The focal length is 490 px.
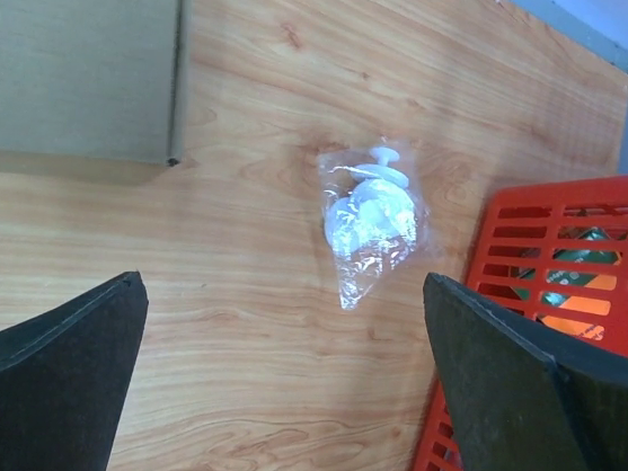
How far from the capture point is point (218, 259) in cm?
26.0

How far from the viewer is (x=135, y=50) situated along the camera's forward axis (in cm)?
17.4

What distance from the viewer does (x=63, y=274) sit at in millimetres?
216

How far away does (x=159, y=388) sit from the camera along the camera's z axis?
24.9 centimetres

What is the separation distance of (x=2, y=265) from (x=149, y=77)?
0.105 metres

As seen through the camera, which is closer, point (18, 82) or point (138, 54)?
point (18, 82)

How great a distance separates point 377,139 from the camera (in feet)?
1.034

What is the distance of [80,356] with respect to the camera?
0.098 metres

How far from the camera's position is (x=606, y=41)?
484 mm

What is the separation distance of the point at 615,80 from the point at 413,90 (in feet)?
0.918

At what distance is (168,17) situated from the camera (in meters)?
0.179

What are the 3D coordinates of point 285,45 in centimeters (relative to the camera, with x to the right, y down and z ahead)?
(-1.6, -10.7, 26.9)

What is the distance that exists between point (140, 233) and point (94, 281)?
3.1 centimetres

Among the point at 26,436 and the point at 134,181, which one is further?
the point at 134,181

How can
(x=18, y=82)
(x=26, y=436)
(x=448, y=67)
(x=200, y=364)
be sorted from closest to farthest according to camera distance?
(x=26, y=436), (x=18, y=82), (x=200, y=364), (x=448, y=67)

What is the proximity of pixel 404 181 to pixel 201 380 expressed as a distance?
163 mm

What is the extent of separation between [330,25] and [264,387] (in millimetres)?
218

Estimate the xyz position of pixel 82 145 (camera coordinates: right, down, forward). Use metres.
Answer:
(-0.083, -0.032, 0.168)

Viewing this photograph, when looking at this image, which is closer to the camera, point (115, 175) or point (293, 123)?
point (115, 175)

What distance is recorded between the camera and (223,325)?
267 millimetres

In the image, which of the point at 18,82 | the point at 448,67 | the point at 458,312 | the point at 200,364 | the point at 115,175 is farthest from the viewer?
the point at 448,67

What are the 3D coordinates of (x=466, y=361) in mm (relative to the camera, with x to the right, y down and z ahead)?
(35, 29, 115)
